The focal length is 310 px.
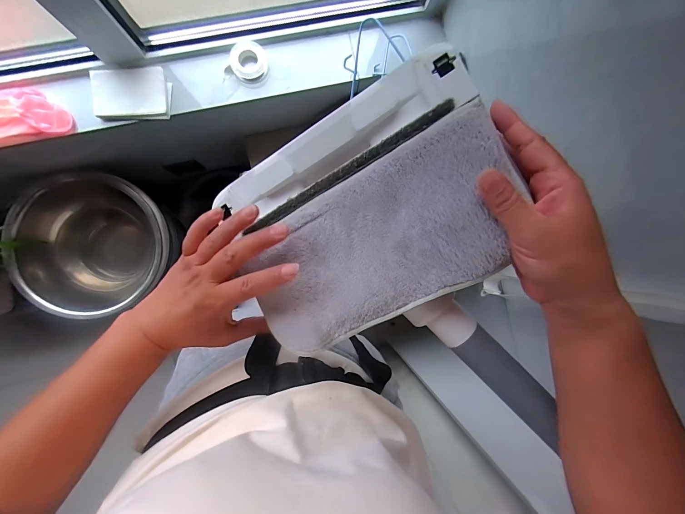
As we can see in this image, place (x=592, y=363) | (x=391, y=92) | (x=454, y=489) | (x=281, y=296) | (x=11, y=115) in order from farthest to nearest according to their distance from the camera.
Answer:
(x=11, y=115) > (x=454, y=489) > (x=281, y=296) > (x=391, y=92) > (x=592, y=363)

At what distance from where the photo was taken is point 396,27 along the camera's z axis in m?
0.666

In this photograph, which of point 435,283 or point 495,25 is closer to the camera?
point 435,283

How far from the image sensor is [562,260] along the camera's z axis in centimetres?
19.7

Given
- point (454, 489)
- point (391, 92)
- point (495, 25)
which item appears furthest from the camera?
point (495, 25)

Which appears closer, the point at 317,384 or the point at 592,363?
the point at 592,363

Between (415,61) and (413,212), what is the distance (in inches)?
4.64

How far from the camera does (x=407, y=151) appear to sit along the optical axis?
24.1 centimetres

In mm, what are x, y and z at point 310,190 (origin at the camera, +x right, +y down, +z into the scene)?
(-28, -58, 270)

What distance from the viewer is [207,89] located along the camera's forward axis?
0.622 metres

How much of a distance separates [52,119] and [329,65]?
54.1 cm

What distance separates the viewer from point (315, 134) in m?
0.269

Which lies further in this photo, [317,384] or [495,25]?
[495,25]

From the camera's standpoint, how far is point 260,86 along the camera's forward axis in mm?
637

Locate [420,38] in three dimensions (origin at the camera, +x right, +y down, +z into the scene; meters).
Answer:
(0.172, -0.478, 0.680)

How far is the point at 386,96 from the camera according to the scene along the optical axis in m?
0.251

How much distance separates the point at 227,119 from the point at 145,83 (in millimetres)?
261

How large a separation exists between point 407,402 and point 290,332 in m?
0.635

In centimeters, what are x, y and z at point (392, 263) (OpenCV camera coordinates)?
(4.0, 0.5, 24.7)

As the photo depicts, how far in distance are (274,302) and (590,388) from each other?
0.247m

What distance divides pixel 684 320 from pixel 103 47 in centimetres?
94.1

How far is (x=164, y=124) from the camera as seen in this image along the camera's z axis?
0.805 m

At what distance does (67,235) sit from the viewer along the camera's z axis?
0.789 meters
